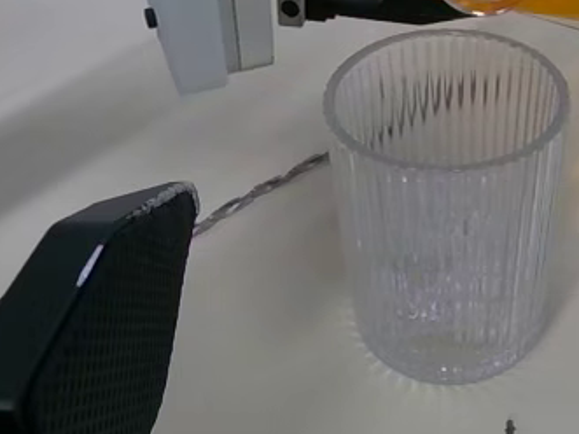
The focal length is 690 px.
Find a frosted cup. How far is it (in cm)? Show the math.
Location: (445, 119)
Opposite edges: (446, 32), (446, 382)
Apparent size = 382 - 32 = 350 px
Actual size ≈ 11.3 cm
Distance from the camera = focal length × actual size / apparent size = 690 × 11.3 / 350 = 22.3 cm
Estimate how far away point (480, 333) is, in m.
0.213
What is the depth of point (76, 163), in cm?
32.8
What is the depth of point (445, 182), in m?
0.172
